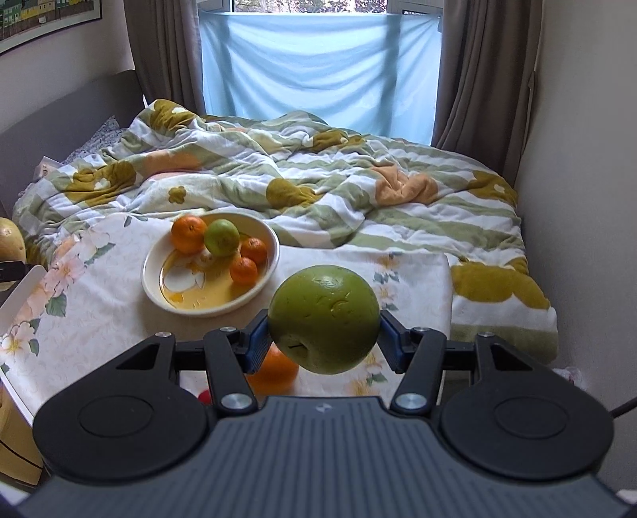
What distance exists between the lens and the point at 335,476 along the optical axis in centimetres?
3.7

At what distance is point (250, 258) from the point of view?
1.260 feet

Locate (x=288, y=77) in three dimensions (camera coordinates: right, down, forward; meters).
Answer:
(-0.181, -0.885, 1.385)

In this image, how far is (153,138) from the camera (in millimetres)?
1055

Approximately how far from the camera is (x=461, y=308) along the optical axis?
486mm

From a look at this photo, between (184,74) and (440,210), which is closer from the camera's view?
(440,210)

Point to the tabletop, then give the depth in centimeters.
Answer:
(104,303), 34.1 centimeters

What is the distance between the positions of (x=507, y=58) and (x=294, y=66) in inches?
40.93

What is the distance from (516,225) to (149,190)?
1163 millimetres

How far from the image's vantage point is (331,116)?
4.815 feet

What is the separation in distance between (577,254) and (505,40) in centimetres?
90.8

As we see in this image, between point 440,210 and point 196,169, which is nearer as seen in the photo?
point 440,210

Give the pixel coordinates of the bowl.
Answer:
[167, 297]

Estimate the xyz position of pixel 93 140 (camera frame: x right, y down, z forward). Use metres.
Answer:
(-1.149, -0.521, 1.092)

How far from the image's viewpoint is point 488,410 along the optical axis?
48 mm

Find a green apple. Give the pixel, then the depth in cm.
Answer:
(323,319), 10.9 cm

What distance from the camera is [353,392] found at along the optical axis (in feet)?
0.90

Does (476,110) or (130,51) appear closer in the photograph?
(476,110)

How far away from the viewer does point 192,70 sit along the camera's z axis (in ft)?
4.20

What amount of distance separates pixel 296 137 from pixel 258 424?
1.18 m
